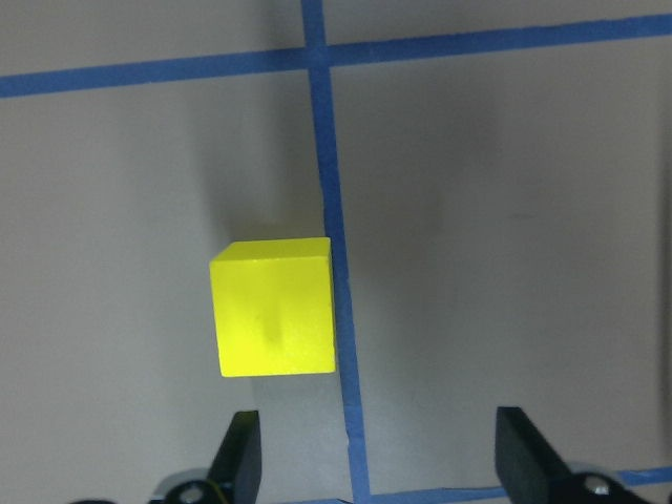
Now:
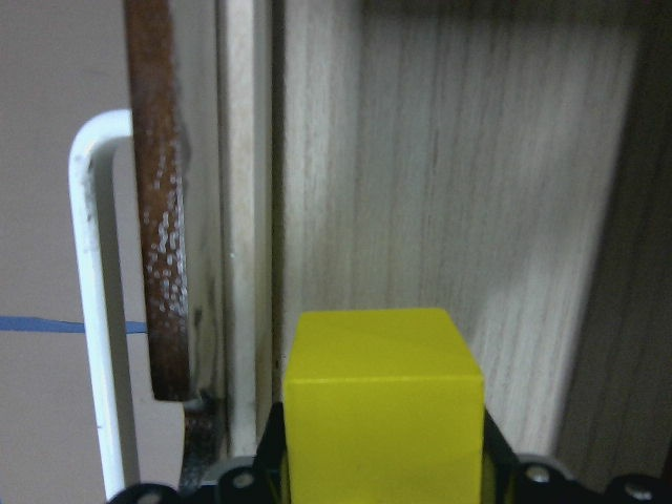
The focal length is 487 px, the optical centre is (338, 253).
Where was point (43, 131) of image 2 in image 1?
[460, 286]
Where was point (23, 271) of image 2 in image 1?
[429, 438]
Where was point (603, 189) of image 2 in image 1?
out of view
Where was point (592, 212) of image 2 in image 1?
out of view
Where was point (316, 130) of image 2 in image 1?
out of view
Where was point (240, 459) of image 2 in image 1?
on the gripper
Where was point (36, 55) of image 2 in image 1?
[456, 208]
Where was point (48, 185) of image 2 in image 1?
[462, 341]
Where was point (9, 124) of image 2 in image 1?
[425, 284]
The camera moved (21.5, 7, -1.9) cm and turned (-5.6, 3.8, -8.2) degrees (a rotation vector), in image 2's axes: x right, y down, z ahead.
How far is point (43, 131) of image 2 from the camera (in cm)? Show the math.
In image 1: (460, 286)
Lens distortion: small
Without the rotation = (460, 286) rotated by (5.6, -3.8, 8.2) degrees = (423, 253)
Shift in x = 423 − 43 = 380 px
Pixels from centre = 423 − 338 = 85 px
Depth = (focal length × move right − pixels from centre × move ahead) / shift = (487 × 21.5 − 85 × (-1.9)) / 380 = (10470.5 − (-161.5)) / 380 = 10632 / 380 = 28.0 cm
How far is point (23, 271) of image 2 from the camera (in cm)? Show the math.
In image 1: (429, 438)
Lens distortion: small
Without the rotation = (429, 438) rotated by (5.6, -3.8, 8.2) degrees = (371, 392)
Shift in x = 371 − 23 = 348 px
Pixels from centre = 371 − 338 = 33 px
Depth = (focal length × move right − pixels from centre × move ahead) / shift = (487 × 21.5 − 33 × (-1.9)) / 348 = (10470.5 − (-62.7)) / 348 = 10533.2 / 348 = 30.3 cm
